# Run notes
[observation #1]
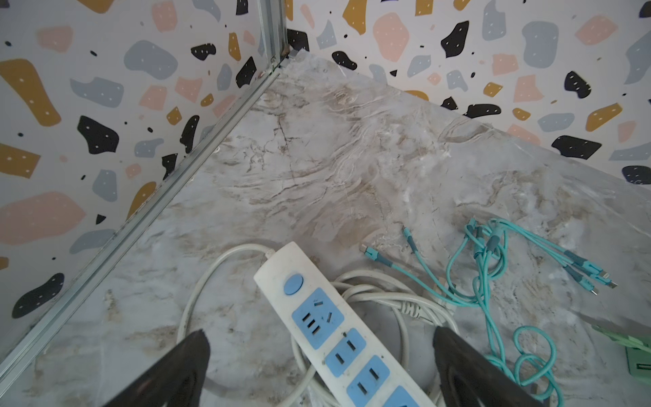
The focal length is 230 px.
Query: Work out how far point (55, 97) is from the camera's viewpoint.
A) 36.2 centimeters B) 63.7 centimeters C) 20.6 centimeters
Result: C
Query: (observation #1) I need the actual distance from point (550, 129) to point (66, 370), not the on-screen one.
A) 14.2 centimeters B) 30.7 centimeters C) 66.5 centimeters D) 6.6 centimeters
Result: C
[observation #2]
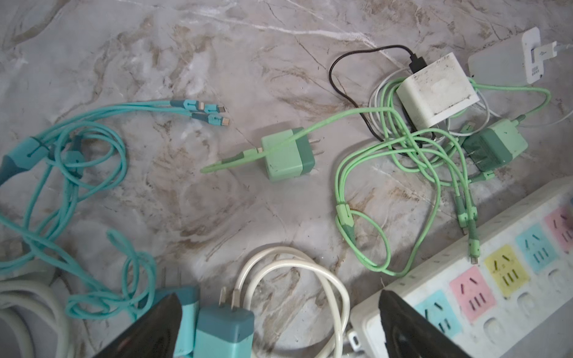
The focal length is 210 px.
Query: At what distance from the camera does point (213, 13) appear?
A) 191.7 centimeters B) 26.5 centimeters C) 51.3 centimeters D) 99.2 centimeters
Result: B
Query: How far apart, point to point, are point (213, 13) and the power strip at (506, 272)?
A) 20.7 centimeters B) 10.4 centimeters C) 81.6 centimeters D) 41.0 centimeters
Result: D
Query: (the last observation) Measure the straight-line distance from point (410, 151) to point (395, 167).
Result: 2.2 centimeters
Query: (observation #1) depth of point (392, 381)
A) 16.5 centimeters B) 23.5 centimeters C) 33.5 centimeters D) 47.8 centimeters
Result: A
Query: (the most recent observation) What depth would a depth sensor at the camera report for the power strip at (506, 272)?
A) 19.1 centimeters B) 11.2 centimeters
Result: A
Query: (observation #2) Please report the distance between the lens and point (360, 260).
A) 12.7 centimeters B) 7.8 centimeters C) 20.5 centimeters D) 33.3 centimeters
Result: C
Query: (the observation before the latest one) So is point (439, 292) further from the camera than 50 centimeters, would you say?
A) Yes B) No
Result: B
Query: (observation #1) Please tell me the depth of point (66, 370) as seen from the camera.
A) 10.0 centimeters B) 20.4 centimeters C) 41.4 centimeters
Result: B
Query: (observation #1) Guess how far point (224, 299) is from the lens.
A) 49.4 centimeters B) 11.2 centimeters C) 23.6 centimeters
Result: C
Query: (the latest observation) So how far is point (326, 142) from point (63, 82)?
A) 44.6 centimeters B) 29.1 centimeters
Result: B
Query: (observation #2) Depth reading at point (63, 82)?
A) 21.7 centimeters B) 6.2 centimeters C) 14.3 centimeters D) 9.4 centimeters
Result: A
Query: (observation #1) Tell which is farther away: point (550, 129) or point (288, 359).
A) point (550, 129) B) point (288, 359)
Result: A
